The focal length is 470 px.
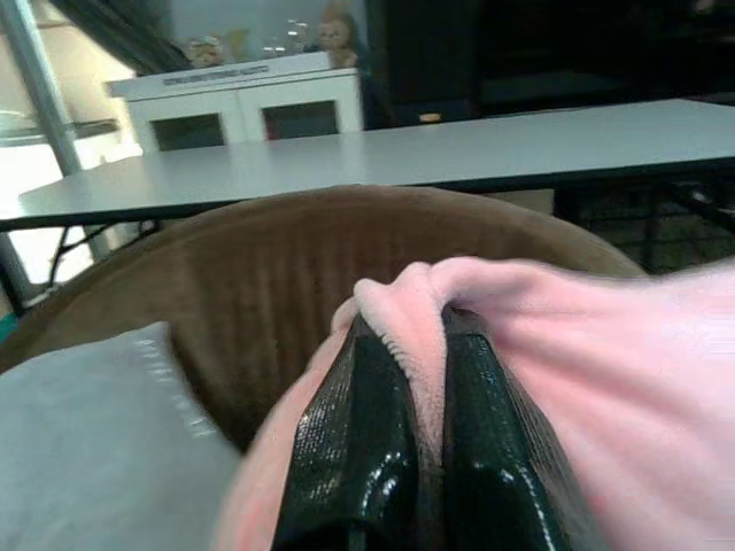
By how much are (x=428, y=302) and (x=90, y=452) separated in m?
0.458

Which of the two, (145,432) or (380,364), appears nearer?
(380,364)

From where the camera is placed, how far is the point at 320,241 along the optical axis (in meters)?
0.675

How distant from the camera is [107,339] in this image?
0.587m

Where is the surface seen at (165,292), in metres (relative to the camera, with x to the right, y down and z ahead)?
(-0.282, 0.022, 0.641)

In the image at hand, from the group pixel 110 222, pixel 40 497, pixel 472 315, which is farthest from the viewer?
pixel 110 222

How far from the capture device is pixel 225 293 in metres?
0.664

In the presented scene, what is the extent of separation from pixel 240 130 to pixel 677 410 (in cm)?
147.4

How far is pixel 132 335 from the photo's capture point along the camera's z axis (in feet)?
1.831

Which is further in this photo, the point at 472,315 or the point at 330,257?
the point at 330,257

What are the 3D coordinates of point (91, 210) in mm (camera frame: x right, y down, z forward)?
(-520, -122, 866)

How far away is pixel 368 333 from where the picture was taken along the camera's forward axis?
0.074 meters

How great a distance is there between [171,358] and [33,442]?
0.165 meters

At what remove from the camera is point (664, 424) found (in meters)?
0.087

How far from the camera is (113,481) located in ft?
1.343

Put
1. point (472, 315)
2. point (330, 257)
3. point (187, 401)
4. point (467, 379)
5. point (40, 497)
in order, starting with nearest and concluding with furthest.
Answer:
1. point (467, 379)
2. point (472, 315)
3. point (40, 497)
4. point (187, 401)
5. point (330, 257)

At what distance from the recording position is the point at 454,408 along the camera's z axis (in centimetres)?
6.3

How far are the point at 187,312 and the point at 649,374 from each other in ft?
2.087

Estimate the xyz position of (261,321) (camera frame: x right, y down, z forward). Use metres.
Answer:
(-0.156, 0.065, 0.663)

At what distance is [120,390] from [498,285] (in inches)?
19.30

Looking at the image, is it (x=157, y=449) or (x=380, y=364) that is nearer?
(x=380, y=364)

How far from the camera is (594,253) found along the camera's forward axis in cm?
55.5

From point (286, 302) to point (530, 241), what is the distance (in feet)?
1.112
